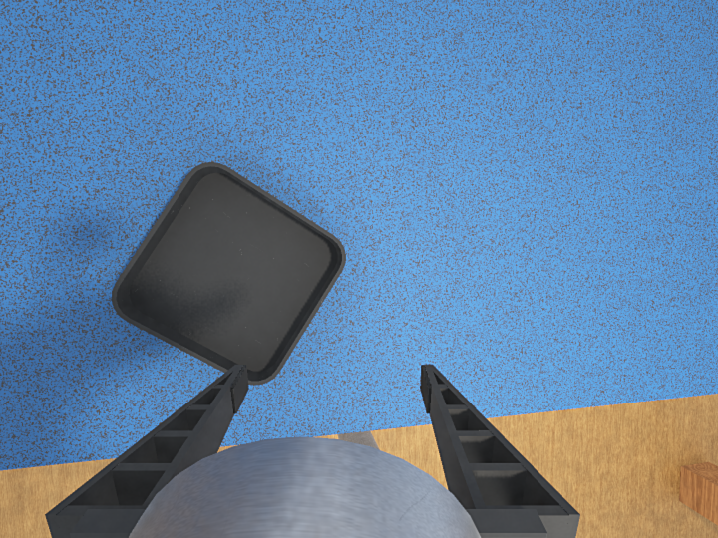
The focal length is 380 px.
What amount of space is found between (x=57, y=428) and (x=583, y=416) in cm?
186.6

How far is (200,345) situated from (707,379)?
0.73 meters

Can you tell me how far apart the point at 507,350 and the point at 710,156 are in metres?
0.43

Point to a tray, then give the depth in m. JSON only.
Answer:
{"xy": [229, 274], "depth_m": 0.422}

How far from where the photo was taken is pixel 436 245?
18.66 inches

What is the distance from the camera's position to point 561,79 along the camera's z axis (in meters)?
0.50

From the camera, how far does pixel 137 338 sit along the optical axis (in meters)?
0.41

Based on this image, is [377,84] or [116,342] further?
[377,84]

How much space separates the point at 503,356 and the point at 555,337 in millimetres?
83

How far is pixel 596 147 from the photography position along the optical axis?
1.689ft

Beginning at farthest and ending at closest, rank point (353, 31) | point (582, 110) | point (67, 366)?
point (582, 110) → point (353, 31) → point (67, 366)

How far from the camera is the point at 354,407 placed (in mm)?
463

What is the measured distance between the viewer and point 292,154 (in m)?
0.43

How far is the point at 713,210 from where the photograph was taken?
562mm

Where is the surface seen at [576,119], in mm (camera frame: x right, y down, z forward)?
(294, -202, 506)

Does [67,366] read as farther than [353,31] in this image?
No

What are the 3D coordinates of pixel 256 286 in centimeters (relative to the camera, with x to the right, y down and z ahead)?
(-11.7, 2.0, 42.8)

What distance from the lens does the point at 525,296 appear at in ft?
1.65
